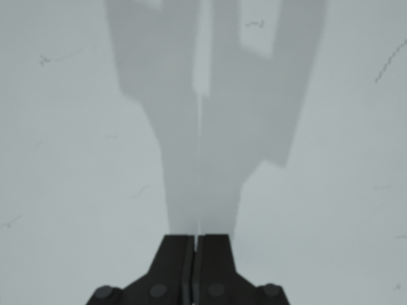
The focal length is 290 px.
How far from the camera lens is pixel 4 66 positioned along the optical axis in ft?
0.360

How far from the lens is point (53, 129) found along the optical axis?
0.114 metres

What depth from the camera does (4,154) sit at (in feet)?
0.411

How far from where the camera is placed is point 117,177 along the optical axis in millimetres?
114

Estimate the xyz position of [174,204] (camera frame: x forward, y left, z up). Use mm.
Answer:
(111, 11, -20)

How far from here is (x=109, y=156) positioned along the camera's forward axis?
111 millimetres

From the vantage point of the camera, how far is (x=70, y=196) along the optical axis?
124 mm

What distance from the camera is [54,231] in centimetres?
13.4

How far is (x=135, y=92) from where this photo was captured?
3.91 inches

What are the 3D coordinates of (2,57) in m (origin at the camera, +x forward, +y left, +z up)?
(0.109, 0.070, 0.033)

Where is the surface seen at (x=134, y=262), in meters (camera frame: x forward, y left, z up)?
(0.128, 0.030, -0.049)

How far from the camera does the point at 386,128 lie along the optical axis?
81 mm
